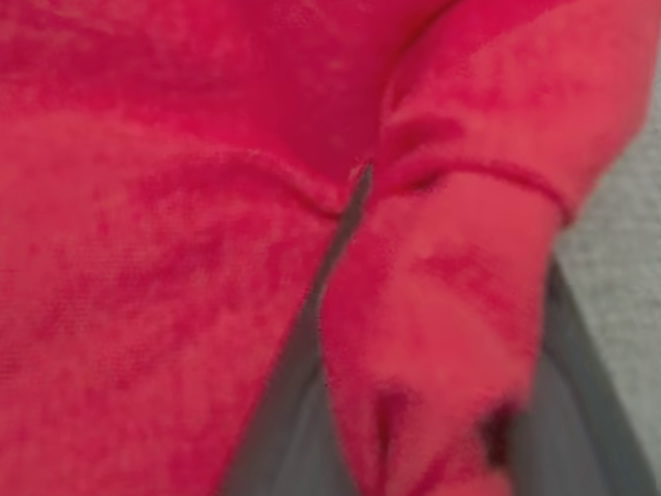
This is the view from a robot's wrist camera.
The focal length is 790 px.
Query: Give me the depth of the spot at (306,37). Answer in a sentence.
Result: I'd say 101 mm.
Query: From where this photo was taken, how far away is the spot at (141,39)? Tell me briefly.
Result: About 104 mm.
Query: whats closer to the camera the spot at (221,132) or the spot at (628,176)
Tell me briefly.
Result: The spot at (221,132).
